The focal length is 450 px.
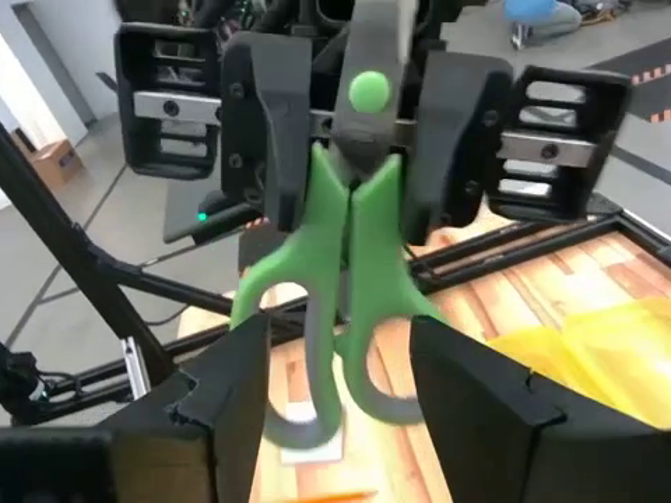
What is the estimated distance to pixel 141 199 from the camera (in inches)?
153.33

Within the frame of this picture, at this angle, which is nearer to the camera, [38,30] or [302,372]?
[302,372]

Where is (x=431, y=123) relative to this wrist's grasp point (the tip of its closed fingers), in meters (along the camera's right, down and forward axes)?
(0.026, -0.058, 0.030)

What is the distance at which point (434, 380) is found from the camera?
9.4cm

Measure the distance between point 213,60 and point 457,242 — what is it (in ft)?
2.17

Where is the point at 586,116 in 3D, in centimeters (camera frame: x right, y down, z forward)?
(8.9, -4.8, 16.7)

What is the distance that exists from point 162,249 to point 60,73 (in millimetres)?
4163

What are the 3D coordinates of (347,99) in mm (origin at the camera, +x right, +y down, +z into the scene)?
(3, -47, 141)

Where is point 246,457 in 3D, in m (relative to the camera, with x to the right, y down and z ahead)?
(-0.016, 0.037, 0.080)

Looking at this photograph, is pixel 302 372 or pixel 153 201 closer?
pixel 302 372

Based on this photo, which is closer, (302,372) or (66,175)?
(302,372)

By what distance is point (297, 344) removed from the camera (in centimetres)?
69.7

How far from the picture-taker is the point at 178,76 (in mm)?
162

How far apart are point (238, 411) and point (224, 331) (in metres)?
0.70

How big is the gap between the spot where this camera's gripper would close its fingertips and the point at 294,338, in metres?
0.61

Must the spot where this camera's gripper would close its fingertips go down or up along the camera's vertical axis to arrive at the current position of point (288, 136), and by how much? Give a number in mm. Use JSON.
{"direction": "up", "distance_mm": 53}

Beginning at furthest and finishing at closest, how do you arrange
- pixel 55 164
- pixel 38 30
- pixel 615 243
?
1. pixel 38 30
2. pixel 55 164
3. pixel 615 243

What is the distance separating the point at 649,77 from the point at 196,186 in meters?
3.06

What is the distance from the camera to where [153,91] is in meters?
0.16

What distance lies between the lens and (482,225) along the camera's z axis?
793 mm

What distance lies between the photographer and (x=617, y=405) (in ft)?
1.54

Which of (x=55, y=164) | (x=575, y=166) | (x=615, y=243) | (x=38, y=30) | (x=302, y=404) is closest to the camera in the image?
(x=575, y=166)

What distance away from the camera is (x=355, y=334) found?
0.463 ft

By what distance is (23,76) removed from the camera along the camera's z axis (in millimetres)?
4918

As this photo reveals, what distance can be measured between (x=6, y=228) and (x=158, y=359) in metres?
5.04

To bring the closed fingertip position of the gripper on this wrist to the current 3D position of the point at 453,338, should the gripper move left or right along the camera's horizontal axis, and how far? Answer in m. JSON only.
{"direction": "right", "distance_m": 0.021}

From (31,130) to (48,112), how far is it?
0.31 m
